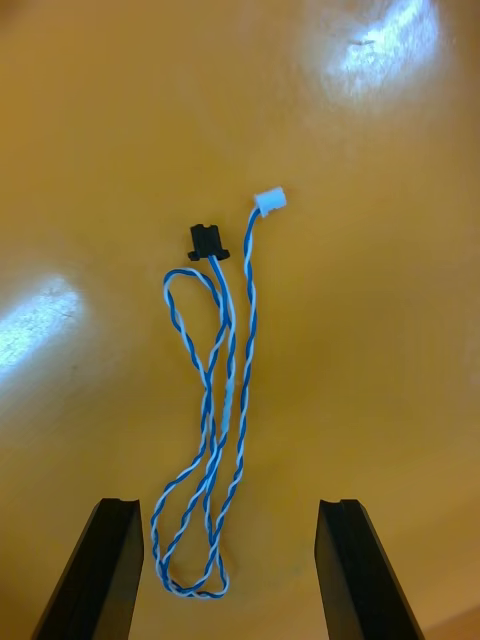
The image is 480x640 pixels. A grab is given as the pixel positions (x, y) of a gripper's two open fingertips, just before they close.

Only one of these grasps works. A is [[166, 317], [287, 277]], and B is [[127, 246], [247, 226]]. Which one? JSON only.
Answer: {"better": "A", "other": "slips"}

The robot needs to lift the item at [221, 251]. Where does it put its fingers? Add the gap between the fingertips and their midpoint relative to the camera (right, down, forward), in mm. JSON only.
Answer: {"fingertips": [[186, 315], [269, 297]], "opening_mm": 28, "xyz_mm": [-1, -4, 127]}

